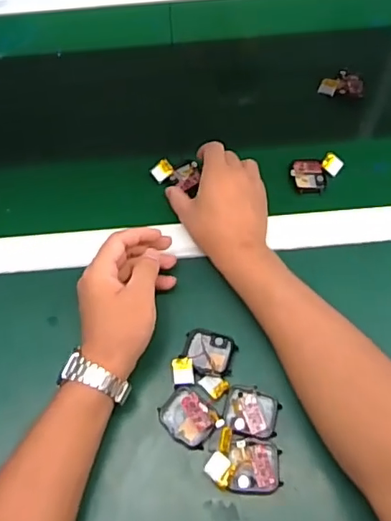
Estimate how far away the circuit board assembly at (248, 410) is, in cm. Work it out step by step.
Edge pixels: (224, 406), (277, 418)
Actual span ≈ 4.6 cm
Span in pixels = √((277 - 224)² + (418 - 406)²) = 54 px
Focal length ≈ 530 px
Distance = focal length · actual span / span in pixels = 530 · 4.6 / 54 = 45.1 cm
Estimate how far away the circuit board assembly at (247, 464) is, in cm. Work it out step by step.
Edge pixels: (204, 465), (279, 465)
Actual span ≈ 6.2 cm
Span in pixels = 279 - 204 = 75 px
Distance = focal length · actual span / span in pixels = 530 · 6.2 / 75 = 43.8 cm
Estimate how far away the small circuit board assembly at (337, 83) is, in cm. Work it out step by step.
Edge pixels: (318, 86), (363, 88)
Actual span ≈ 5.8 cm
Span in pixels = √((363 - 318)² + (88 - 86)²) = 45 px
Distance = focal length · actual span / span in pixels = 530 · 5.8 / 45 = 68.3 cm
